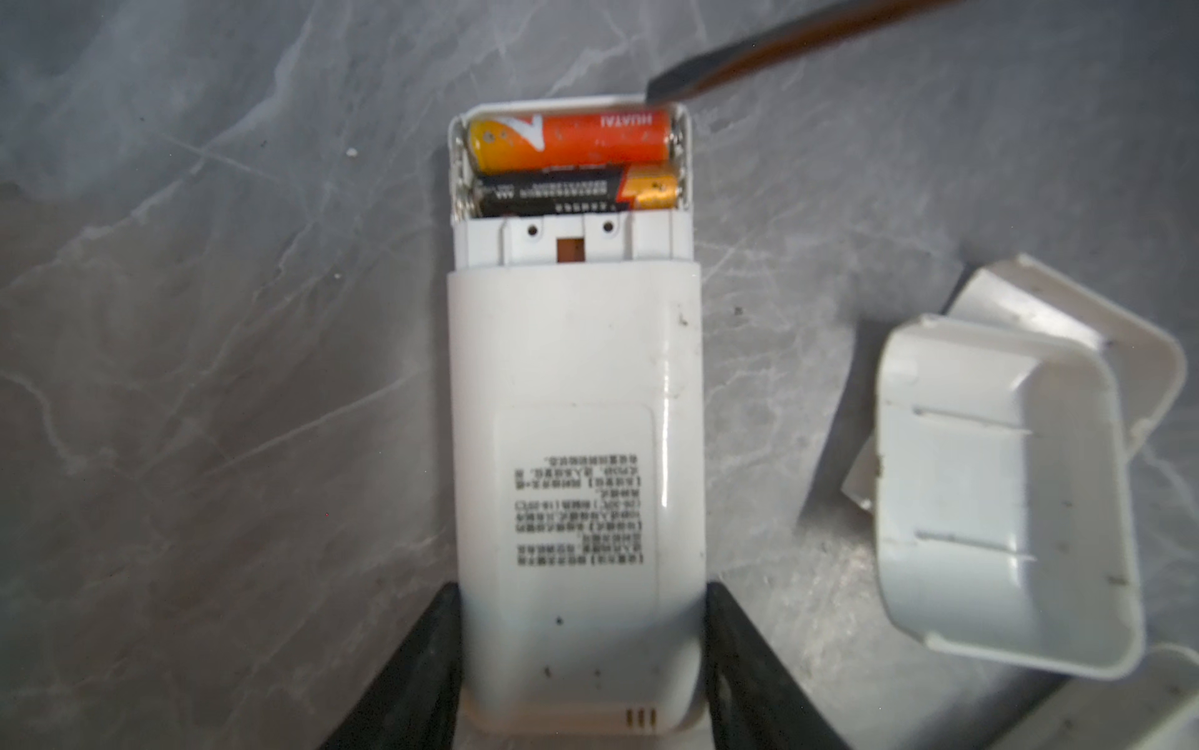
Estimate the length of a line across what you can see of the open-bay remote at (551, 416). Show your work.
Actual span ≈ 5.2 cm
Edge pixels: (452, 418), (703, 413)
Span in the image = √((703 − 452)² + (418 − 413)²) = 251 px
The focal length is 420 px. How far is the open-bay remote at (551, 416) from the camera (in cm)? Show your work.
Depth = focal length × actual span ÷ span in the image = 420 × 5.2 ÷ 251 = 8.7 cm
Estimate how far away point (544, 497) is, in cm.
8.5
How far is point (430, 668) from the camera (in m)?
0.070
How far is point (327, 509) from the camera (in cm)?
11.2
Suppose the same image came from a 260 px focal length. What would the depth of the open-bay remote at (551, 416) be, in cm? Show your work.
Depth = focal length × actual span ÷ span in the image = 260 × 5.2 ÷ 251 = 5.4 cm
